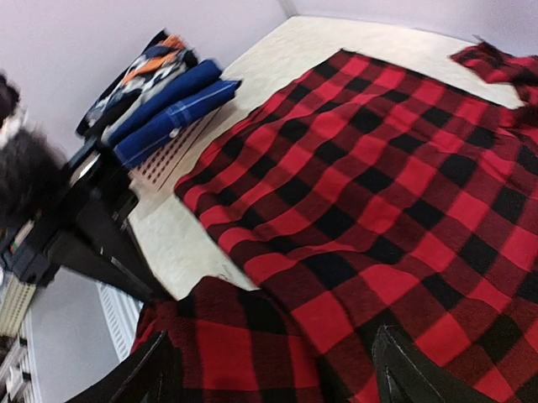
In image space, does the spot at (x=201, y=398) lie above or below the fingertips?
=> Below.
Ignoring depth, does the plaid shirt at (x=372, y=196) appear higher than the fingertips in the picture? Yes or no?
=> Yes.
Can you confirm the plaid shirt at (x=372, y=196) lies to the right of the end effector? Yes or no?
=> Yes.
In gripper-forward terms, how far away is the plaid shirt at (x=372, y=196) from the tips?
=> 24.2 cm.
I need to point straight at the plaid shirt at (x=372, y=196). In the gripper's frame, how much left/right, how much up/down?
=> 12.5 cm right, 4.9 cm down.
